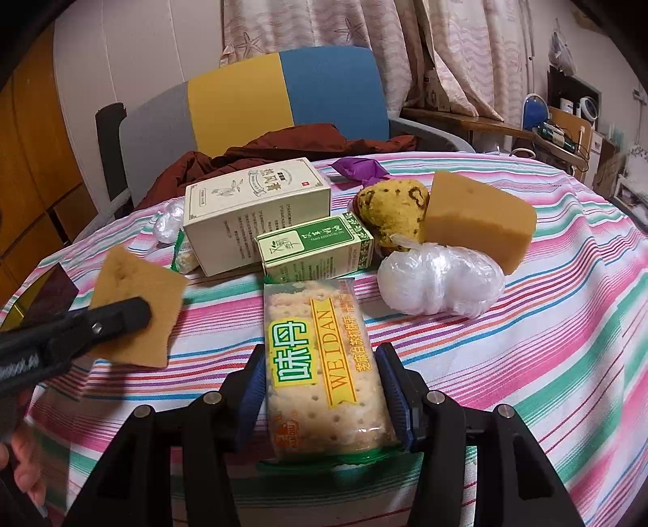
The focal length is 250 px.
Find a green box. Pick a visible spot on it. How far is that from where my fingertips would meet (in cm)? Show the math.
Where the fingertips would meet: pixel (324, 352), depth ≈ 12.9 cm
Green box: pixel (334, 246), depth ≈ 14.8 cm
Ahead = object depth − fingertip depth = 14.8 − 12.9 = 1.9 cm
Right of the fingertips ≈ 0.6 cm
Down from the fingertips ≈ -5.9 cm
Straight-line distance = √(ahead² + right² + down²) = √(1.9² + 0.6² + (-5.9)²) = 6.2 cm
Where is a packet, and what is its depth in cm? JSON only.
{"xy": [327, 407], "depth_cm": 8.8}
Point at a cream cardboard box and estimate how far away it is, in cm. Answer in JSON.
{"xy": [228, 209], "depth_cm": 13.7}
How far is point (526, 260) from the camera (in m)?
0.156
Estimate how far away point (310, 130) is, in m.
0.489
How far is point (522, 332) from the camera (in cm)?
11.3
